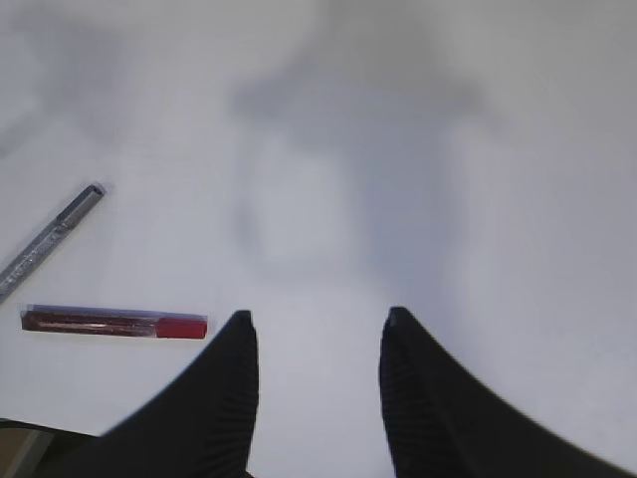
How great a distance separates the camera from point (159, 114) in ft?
1.150

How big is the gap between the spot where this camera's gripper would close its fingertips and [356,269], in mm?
231

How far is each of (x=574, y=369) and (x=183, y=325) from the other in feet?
0.913

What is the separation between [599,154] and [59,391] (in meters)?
0.421

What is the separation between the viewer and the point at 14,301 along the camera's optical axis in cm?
35.7

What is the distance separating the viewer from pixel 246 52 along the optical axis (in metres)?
0.348

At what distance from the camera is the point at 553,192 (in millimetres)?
345

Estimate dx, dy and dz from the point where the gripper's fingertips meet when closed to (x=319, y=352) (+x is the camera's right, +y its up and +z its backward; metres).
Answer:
(0.001, -0.069, -0.231)

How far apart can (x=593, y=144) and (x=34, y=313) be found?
0.412 meters

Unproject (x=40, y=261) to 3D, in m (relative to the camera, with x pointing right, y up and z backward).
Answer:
(-0.199, -0.029, -0.350)

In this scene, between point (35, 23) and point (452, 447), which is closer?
point (452, 447)

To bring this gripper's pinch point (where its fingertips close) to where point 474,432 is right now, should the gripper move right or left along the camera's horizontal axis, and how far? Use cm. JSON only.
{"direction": "right", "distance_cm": 2.3}

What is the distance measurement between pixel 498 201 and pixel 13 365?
0.370 meters

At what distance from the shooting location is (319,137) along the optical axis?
0.349 m

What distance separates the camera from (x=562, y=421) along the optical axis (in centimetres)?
34.9

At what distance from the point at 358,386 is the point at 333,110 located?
0.199 meters

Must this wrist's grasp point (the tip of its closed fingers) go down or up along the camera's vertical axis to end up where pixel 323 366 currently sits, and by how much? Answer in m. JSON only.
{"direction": "down", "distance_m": 0.080}

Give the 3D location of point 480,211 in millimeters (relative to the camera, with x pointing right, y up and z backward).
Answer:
(113, 6, -347)

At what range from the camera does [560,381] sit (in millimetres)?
348

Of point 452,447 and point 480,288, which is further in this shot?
point 480,288

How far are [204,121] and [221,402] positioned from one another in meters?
0.294

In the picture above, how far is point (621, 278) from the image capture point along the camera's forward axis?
34.6 cm

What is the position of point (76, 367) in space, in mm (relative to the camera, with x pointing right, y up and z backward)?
(-177, -107, -358)

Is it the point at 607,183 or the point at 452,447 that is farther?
the point at 607,183

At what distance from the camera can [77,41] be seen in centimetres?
35.0
